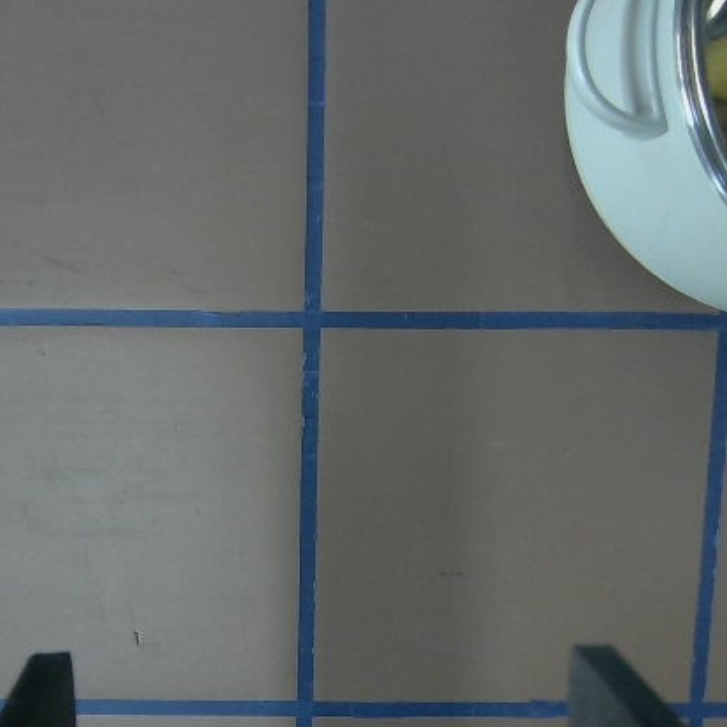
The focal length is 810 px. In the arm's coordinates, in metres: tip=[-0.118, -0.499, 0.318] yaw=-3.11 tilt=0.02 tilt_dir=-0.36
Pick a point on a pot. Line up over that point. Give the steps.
Pot: at (668, 200)
Going straight down, the gripper lands at: (280, 422)
Error right in the picture ≈ 0.173 m
Error up in the picture ≈ 0.114 m
Picture right, in the arm's axes = (cos(yaw), sin(yaw)) = (cos(-3.11), sin(-3.11)) = (-1.000, -0.032)
Picture up, in the arm's axes = (-sin(yaw), cos(yaw)) = (0.032, -1.000)
Move = error right × picture right + error up × picture up = 0.173 × (-1.000, -0.032) + 0.114 × (0.032, -1.000) = (-0.169, -0.120) m
Target = tip + move = (-0.118, -0.499) + (-0.169, -0.120) = (-0.287, -0.619) m
Distance to move = √((-0.169)² + (-0.120)²) = 0.207 m
Lined up already (within 0.02 m)? 0.207 ≥ 0.02, so no
